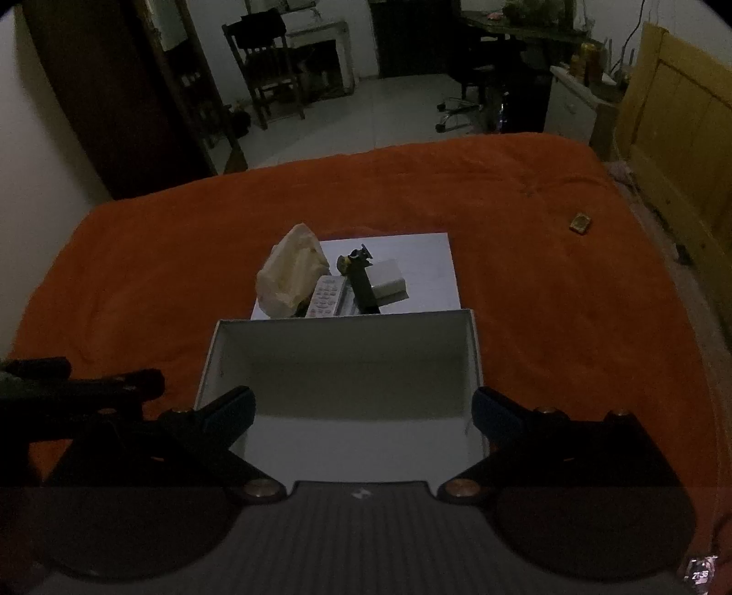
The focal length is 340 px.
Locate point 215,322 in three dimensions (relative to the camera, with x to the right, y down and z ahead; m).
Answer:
(-0.317, 0.023, 0.641)

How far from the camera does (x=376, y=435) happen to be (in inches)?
17.45

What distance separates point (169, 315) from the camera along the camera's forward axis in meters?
0.677

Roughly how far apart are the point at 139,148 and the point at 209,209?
879 millimetres

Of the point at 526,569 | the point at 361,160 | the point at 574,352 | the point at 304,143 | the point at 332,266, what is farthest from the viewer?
the point at 304,143

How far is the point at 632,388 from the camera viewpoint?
16.21 inches

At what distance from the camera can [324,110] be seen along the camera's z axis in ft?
7.607

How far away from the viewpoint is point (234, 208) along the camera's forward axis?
0.869 metres

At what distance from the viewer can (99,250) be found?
2.878 ft

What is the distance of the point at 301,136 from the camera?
2114 mm

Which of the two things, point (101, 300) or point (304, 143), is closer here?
point (101, 300)

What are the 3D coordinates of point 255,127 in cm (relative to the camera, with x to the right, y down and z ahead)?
(-95.7, -151.8, 240.0)

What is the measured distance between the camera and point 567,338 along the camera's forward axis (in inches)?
19.21

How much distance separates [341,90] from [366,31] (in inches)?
23.64

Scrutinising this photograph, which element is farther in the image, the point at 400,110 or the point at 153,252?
the point at 400,110

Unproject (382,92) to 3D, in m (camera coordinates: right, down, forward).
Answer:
(0.088, -1.780, 2.361)

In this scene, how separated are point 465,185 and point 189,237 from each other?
736 mm

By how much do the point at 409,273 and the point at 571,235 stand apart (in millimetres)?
356

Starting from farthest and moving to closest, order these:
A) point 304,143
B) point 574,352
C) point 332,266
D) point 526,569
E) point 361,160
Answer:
point 304,143, point 361,160, point 332,266, point 574,352, point 526,569

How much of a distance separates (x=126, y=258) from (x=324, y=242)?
66.2cm

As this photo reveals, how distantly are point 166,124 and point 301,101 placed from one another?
1489mm

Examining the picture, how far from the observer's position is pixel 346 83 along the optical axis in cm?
240.0
